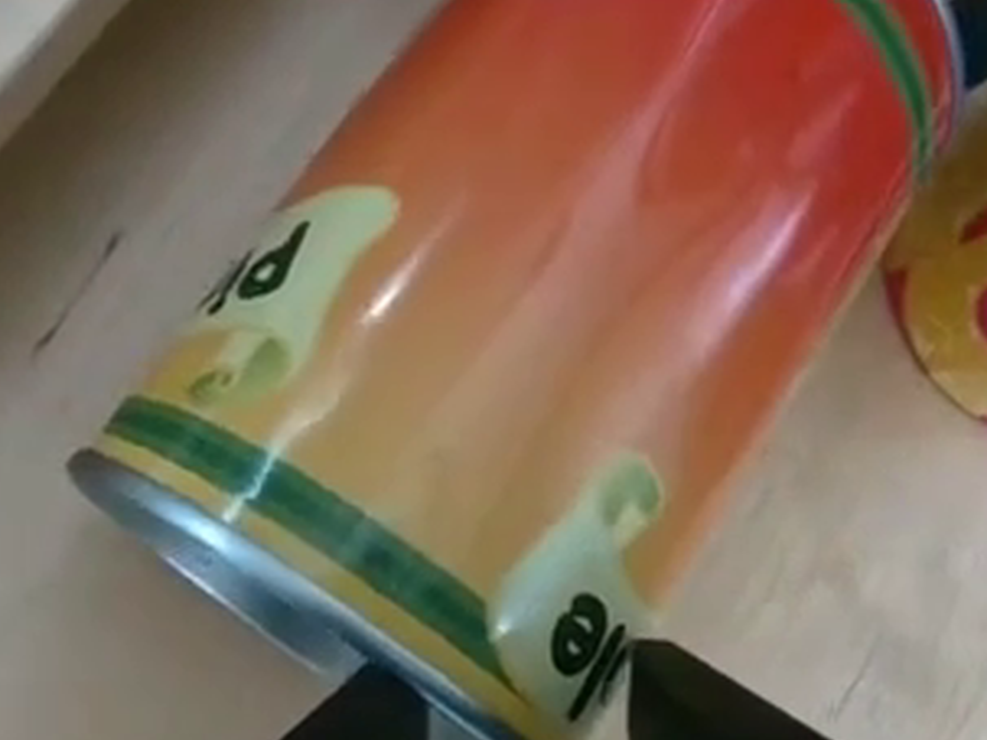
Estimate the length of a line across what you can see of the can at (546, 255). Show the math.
Real size: about 5.4 cm
Edge pixels: (343, 127), (779, 401)
Apparent size = sqrt((779 - 343)^2 + (401 - 127)^2) = 515 px
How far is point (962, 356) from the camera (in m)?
0.181
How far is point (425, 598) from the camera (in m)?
0.093
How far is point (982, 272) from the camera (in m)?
0.171
